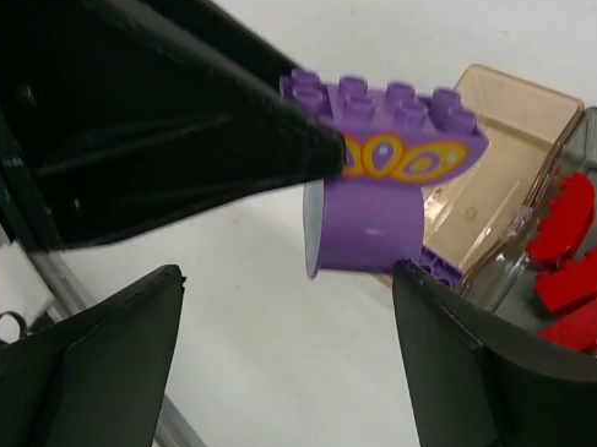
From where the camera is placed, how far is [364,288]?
0.379m

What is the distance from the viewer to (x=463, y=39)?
40.8cm

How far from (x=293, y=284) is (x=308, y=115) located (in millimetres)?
289

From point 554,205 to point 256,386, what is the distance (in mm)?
260

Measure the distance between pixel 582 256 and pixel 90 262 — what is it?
47.2cm

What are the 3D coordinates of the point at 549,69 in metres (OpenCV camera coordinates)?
(0.194, -0.119, 0.366)

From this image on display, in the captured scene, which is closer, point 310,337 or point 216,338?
point 310,337

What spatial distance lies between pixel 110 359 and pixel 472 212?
1.028ft

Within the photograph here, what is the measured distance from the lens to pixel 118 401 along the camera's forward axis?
0.099 meters

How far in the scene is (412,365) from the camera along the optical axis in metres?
0.123

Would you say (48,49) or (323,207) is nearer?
(48,49)

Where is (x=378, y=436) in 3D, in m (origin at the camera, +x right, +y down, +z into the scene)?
(0.056, 0.149, 0.340)

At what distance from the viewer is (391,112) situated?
14.6 centimetres

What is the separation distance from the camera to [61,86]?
11.1 cm

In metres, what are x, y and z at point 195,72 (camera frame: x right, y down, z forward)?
(-0.025, -0.036, 0.115)

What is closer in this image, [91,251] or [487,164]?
[487,164]

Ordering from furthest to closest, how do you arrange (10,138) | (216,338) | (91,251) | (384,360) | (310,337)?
(91,251)
(216,338)
(310,337)
(384,360)
(10,138)

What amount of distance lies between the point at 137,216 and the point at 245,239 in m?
0.317

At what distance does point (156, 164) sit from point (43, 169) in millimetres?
27

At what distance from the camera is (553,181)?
29.7 cm

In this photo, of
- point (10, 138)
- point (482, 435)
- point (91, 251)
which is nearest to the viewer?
point (482, 435)

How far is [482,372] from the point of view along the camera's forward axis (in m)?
0.075

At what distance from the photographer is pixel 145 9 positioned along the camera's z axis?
0.108 m
